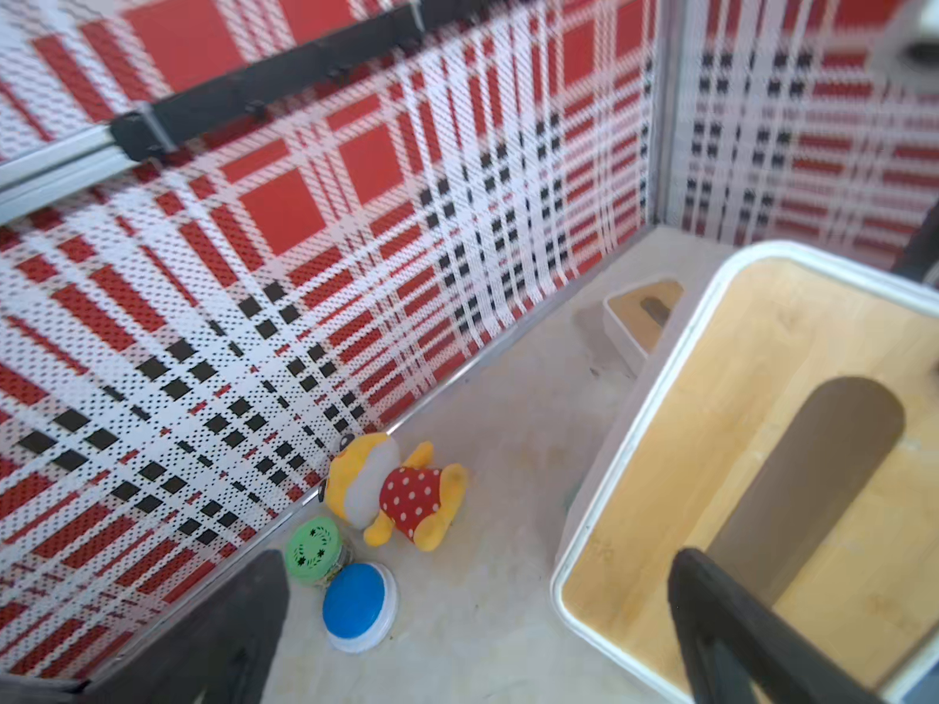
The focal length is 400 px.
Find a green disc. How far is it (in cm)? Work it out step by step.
Position in the image: (313, 552)
Edge pixels: (295, 531), (337, 573)
Apparent span = √((337 - 295)² + (573 - 531)²) = 59 px
True span ≈ 7.5 cm
Depth = focal length · true span / apparent span = 400 · 7.5 / 59 = 50.8 cm
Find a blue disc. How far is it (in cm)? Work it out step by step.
Position in the image: (358, 600)
Edge pixels: (322, 608), (396, 608)
Apparent span = 396 - 322 = 74 px
True span ≈ 8.4 cm
Depth = focal length · true span / apparent span = 400 · 8.4 / 74 = 45.4 cm
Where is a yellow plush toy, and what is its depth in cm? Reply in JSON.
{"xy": [395, 487], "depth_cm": 49.6}
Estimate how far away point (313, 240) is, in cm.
47.3
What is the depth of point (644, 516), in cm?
17.7
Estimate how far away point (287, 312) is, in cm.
49.2
